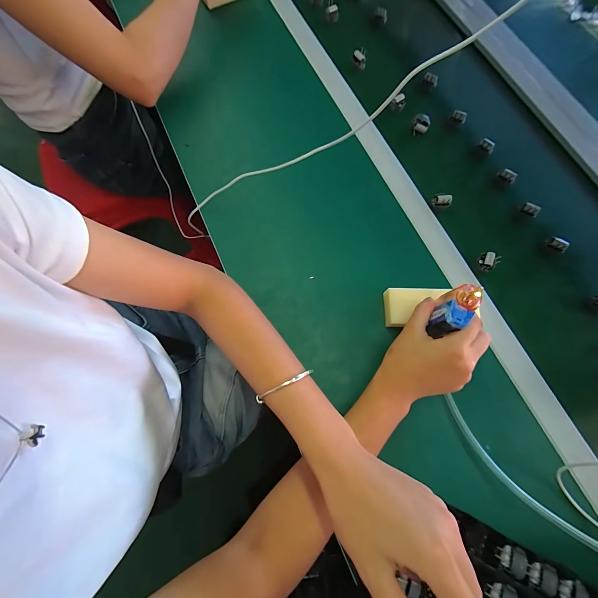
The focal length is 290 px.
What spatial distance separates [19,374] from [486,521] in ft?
1.512

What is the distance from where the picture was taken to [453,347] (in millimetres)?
304

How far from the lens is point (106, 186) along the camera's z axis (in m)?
0.670

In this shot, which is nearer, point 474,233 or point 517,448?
point 517,448

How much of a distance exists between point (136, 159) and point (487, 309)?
2.424 ft

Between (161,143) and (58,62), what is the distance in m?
0.207

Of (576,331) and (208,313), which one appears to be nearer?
(208,313)

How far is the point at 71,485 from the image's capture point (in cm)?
20.1

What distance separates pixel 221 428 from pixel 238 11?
2.628 ft

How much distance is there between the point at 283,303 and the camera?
1.376ft

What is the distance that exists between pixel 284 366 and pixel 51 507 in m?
0.185

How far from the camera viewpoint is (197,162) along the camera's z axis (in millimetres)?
494

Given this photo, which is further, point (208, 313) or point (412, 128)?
point (412, 128)

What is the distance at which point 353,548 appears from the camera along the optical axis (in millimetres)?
205

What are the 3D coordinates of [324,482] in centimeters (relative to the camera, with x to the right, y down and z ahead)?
(2.0, 14.7, 23.3)

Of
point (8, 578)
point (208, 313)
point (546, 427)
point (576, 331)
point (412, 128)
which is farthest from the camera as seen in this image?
point (412, 128)

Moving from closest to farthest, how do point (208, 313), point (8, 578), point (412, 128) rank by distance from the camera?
point (8, 578) < point (208, 313) < point (412, 128)

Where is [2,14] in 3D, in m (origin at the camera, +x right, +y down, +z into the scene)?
(-0.419, -0.402, 0.409)

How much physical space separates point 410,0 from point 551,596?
128.8cm

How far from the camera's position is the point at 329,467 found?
0.764 feet

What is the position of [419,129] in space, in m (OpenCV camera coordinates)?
(0.213, -0.300, 0.513)

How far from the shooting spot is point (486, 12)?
693mm

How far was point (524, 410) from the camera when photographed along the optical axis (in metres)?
0.380
